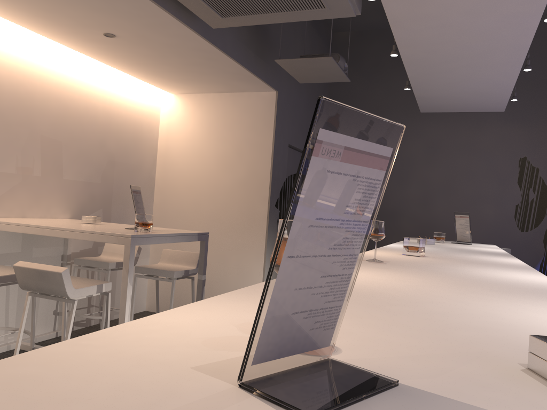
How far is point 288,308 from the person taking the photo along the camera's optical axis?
1.86 ft

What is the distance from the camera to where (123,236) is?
3.02 metres

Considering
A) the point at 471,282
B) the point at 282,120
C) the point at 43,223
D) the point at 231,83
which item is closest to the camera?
the point at 471,282

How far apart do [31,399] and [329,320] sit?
0.36m

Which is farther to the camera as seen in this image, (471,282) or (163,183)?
(163,183)

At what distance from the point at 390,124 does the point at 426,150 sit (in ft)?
20.4

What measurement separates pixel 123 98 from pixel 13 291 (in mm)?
2241

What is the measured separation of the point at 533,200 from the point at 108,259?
351cm

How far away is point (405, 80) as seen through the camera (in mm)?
6605

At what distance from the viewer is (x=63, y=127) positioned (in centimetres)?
434

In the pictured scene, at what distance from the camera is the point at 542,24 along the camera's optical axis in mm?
6007

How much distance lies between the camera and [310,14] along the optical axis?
3081mm

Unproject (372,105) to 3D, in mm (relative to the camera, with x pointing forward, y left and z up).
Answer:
(6765, -1407, 1423)

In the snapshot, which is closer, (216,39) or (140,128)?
(216,39)

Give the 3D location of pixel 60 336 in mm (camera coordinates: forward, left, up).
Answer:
(4398, 1976, -1218)

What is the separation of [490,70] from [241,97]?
2.56 metres

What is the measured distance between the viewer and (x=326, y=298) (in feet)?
2.02

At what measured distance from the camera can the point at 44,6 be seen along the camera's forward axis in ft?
10.7

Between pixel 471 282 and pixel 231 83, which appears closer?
pixel 471 282

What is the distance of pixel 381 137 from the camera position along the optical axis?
0.58m

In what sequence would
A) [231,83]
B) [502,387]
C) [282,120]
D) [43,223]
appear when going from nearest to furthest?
[502,387], [43,223], [231,83], [282,120]

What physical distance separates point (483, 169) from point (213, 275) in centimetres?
374

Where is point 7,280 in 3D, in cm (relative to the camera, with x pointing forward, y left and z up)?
(321, 180, -51)
